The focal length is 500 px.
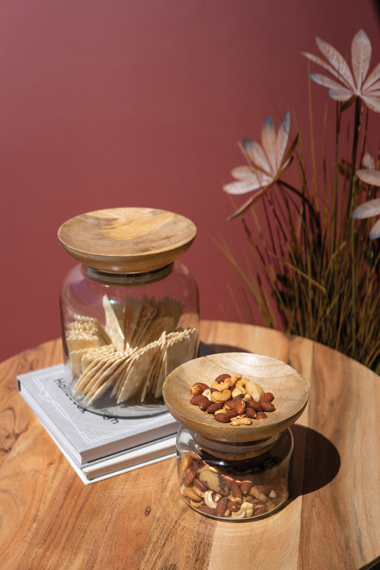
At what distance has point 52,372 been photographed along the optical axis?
1.06 meters

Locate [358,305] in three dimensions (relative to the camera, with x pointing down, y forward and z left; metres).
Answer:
(0.06, 1.42, -0.48)

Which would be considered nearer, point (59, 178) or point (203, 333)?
point (203, 333)

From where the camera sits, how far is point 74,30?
160 cm

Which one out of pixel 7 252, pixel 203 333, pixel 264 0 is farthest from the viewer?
pixel 7 252

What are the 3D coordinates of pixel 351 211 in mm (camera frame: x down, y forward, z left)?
(-194, 1330, -430)

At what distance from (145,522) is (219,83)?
1.38 meters

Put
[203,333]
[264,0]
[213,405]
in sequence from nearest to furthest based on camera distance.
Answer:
1. [213,405]
2. [203,333]
3. [264,0]

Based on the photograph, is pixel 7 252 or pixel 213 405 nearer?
pixel 213 405

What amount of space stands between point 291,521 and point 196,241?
4.05 feet

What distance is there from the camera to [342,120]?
162cm

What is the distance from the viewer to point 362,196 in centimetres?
142

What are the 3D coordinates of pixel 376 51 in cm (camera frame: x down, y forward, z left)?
(-73, 156, -58)

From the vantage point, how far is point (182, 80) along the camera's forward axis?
1.66m

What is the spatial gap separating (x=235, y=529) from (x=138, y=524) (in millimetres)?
142

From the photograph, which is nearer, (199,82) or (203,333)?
(203,333)

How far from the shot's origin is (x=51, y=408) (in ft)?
3.07

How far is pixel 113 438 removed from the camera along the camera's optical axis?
2.74 ft

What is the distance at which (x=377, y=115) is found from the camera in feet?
5.33

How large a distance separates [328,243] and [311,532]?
1.00m

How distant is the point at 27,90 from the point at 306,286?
3.65 feet

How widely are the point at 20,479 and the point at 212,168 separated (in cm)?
124

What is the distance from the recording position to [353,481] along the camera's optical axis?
31.9 inches
